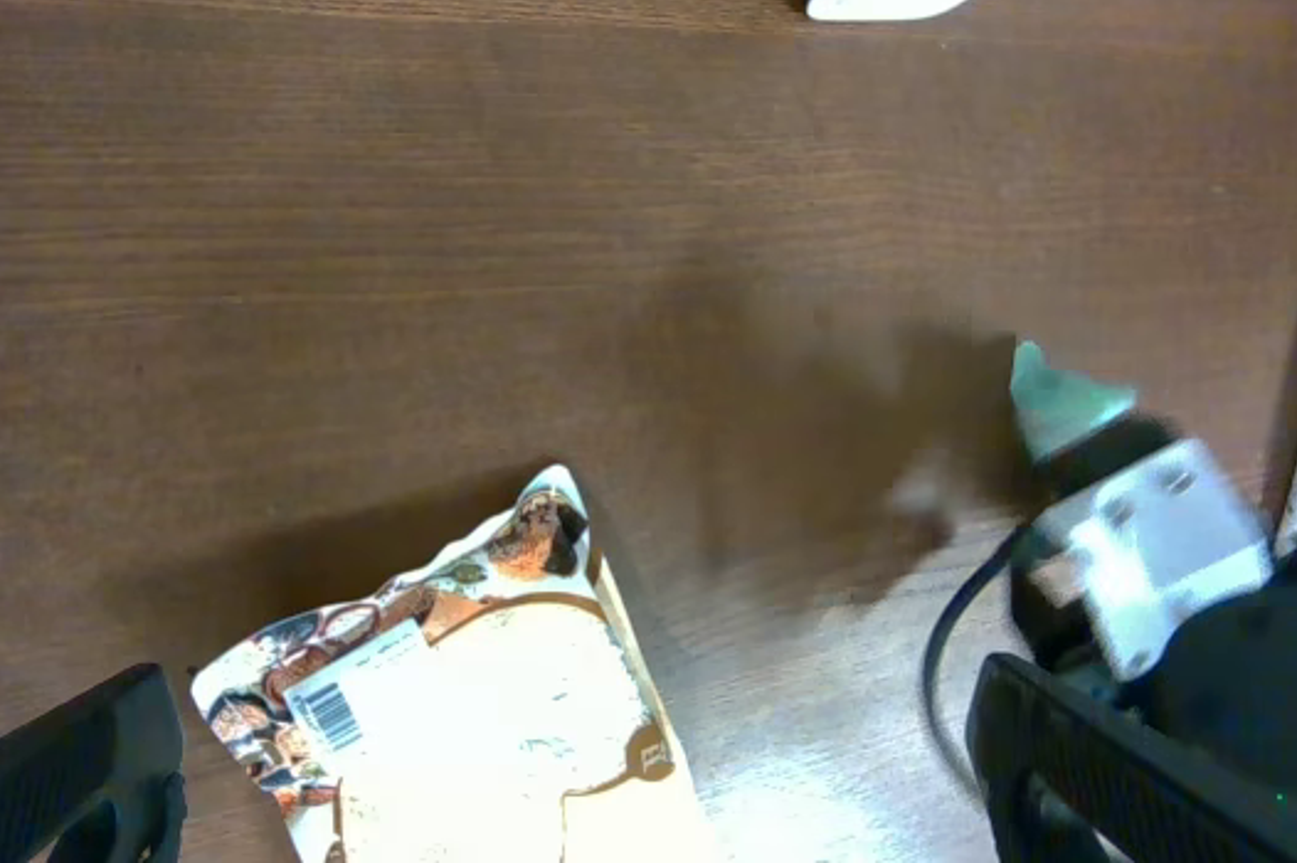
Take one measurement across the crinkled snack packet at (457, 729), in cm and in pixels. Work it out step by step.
Actual size ≈ 14.2 cm
Edges: (276, 801), (639, 658)
Size in the image = √((639 - 276)² + (801 - 658)²) = 390 px
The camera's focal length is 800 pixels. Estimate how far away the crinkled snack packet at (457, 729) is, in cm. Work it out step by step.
Depth = focal length × actual size / size in the image = 800 × 14.2 / 390 = 29.1 cm
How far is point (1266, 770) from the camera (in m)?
0.19
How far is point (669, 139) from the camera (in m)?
0.34
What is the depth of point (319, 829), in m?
0.28
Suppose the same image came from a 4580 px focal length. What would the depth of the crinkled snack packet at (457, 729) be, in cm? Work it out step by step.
Depth = focal length × actual size / size in the image = 4580 × 14.2 / 390 = 166.8 cm
